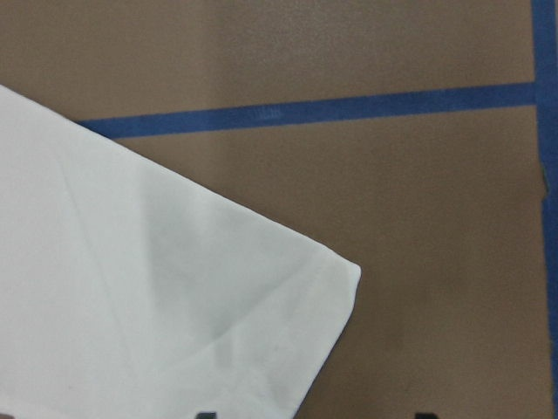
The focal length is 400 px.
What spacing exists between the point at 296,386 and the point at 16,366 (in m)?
0.139

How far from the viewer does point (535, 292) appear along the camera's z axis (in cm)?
17.8

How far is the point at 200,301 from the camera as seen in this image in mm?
191

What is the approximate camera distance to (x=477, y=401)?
182mm

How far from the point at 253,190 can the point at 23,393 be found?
6.01 inches

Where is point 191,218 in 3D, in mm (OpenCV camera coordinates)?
(-42, 5, 190)

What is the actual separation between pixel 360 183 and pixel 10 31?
0.612 ft

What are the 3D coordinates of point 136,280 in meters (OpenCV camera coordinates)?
(-0.069, 0.035, 0.193)

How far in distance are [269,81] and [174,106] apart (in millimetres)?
47

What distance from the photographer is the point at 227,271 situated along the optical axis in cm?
18.9

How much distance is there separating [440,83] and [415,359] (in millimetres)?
125

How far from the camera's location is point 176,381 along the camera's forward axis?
19.1cm

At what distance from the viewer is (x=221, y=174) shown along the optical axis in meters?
0.190

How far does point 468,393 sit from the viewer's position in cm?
18.2

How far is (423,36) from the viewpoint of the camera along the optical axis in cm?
18.0

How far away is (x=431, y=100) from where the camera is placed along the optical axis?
180 millimetres

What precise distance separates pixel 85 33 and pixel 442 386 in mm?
236

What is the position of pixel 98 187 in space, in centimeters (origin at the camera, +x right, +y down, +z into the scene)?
(-8.7, -1.0, 19.4)
